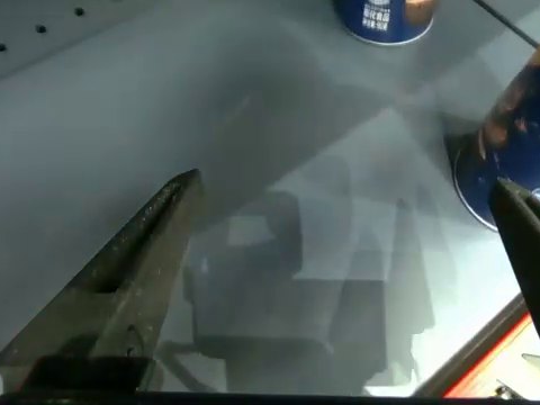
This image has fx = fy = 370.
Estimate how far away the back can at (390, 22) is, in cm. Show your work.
Real span ≈ 5.8 cm
Opposite edges: (342, 22), (431, 22)
Span in pixels = 431 - 342 = 89 px
Distance from the camera = focal length · real span / span in pixels = 370 · 5.8 / 89 = 24.1 cm
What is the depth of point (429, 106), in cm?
22.8
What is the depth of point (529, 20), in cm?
26.3
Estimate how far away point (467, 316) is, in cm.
18.1
